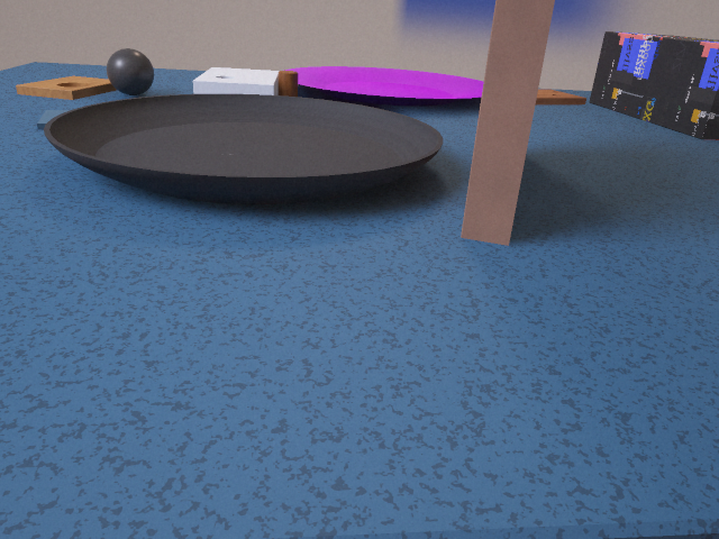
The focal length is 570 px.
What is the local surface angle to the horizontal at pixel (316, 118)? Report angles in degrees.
34
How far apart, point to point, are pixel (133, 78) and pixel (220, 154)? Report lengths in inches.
9.6
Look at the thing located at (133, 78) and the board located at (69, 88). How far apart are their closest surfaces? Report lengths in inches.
0.4
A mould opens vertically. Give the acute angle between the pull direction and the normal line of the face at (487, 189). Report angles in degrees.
90
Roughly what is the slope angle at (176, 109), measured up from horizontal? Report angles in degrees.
40
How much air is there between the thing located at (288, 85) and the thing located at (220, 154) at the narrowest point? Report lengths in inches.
4.1
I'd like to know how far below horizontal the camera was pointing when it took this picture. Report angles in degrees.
25
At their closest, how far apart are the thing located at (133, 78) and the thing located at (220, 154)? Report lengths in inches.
5.0
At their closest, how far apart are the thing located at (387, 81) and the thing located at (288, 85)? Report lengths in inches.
0.4
